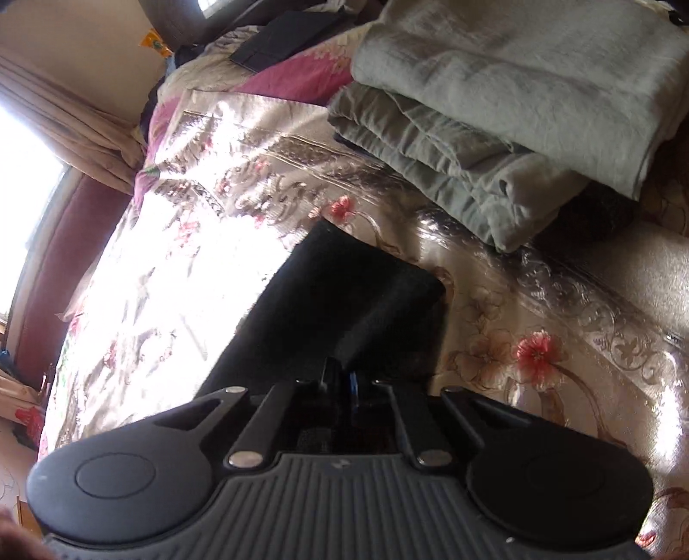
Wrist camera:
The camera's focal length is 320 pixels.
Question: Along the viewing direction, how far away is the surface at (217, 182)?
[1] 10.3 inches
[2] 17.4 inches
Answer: 2

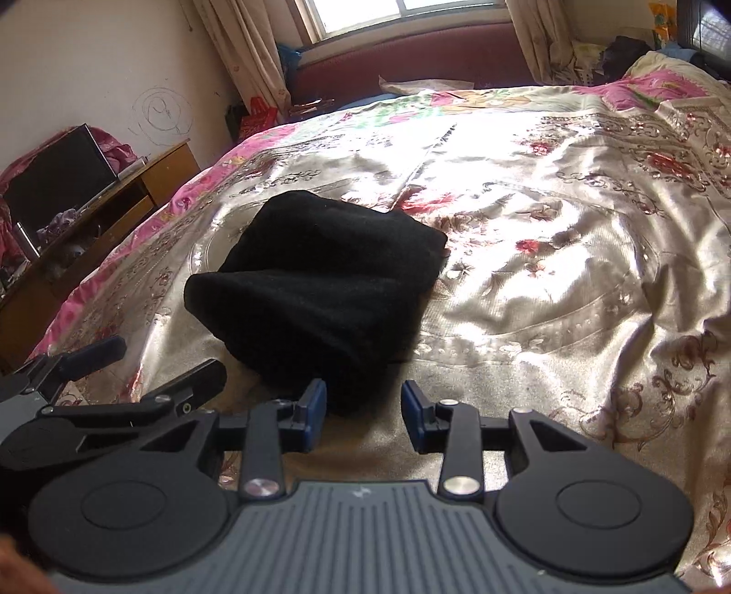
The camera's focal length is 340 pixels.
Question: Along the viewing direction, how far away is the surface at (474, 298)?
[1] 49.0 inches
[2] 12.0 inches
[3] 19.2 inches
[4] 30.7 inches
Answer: 2

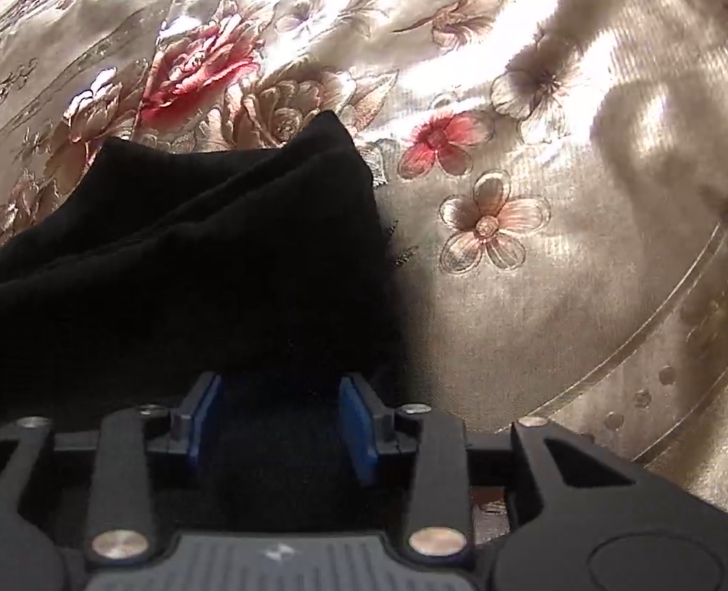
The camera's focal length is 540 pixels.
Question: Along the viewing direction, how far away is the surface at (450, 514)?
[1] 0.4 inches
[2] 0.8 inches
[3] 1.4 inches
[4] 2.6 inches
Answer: 4

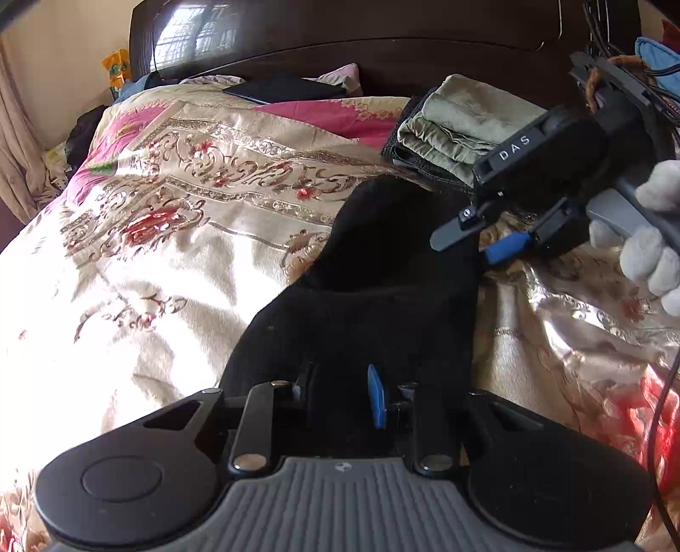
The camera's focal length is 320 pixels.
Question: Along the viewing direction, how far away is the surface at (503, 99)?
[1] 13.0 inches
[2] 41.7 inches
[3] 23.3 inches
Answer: 1

